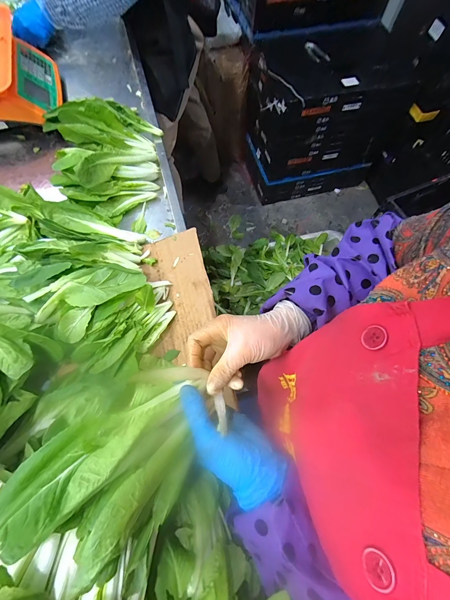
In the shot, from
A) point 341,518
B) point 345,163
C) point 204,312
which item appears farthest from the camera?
point 345,163

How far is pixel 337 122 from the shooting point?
44.13 inches

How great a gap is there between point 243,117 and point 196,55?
1.904ft

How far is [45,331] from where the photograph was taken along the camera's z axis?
0.46m

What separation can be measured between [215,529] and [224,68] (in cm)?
142.1

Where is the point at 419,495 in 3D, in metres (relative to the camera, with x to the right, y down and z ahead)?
(0.113, 0.114, 0.163)

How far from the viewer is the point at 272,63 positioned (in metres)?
1.14

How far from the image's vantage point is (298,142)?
1156 mm

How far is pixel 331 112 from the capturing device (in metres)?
1.06

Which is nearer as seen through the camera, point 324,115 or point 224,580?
point 224,580

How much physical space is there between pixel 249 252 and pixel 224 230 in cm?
42.2

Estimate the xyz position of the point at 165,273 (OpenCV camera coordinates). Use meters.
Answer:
(-0.112, -0.049, 0.522)

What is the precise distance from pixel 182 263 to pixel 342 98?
964 mm

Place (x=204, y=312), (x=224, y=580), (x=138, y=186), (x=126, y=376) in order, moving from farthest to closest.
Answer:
1. (x=138, y=186)
2. (x=204, y=312)
3. (x=126, y=376)
4. (x=224, y=580)

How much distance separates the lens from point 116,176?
0.56m

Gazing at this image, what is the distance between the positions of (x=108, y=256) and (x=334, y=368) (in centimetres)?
38.8

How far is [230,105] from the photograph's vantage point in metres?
1.24

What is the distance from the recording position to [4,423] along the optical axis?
34.7 centimetres

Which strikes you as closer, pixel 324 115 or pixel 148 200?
pixel 148 200

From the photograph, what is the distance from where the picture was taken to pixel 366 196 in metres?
1.53

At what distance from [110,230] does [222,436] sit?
42.4 cm

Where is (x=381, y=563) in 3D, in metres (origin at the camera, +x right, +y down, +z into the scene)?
(0.092, 0.154, 0.163)

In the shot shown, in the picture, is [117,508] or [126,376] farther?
[126,376]
